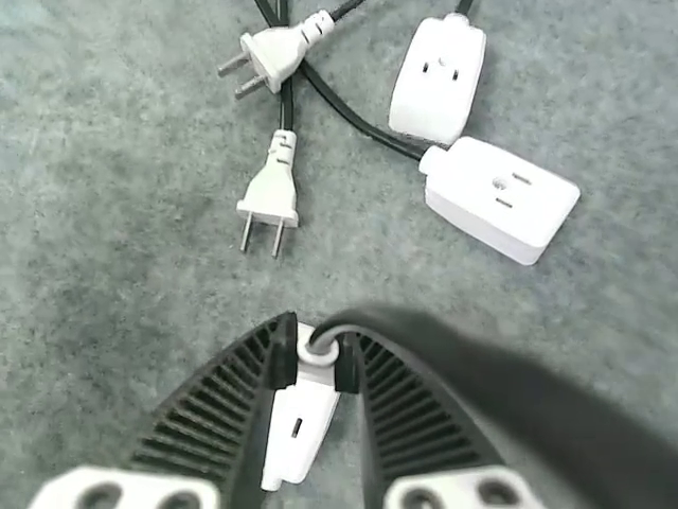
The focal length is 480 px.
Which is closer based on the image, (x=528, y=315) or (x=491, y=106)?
(x=528, y=315)

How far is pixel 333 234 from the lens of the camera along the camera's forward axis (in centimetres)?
19.5

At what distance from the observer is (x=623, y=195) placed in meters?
0.196

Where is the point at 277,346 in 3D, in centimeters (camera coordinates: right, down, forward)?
(-1.7, 2.2, 11.3)

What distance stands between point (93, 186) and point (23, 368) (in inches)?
3.06

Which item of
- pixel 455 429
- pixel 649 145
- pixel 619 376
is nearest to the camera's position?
pixel 455 429

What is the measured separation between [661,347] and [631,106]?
102 mm

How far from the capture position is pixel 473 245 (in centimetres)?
19.3

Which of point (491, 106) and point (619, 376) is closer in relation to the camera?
point (619, 376)

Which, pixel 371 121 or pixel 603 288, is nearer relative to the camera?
pixel 603 288

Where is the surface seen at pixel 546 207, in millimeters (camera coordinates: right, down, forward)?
(70, -17, 170)

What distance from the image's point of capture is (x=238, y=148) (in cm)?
20.6

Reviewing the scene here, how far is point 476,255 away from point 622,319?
2.34 inches

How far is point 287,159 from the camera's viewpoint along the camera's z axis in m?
0.193

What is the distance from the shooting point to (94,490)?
7.1 cm

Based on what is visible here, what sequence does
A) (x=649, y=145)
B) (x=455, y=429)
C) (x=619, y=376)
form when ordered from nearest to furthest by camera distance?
1. (x=455, y=429)
2. (x=619, y=376)
3. (x=649, y=145)

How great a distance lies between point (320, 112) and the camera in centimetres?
21.0

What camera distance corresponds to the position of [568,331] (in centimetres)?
18.3

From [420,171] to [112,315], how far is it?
13.5cm

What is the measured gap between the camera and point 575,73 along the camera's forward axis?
211 mm

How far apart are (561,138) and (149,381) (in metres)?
0.194

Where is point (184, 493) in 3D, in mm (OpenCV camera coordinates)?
(-25, 36, 72)

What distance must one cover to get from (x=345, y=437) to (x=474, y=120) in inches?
5.52
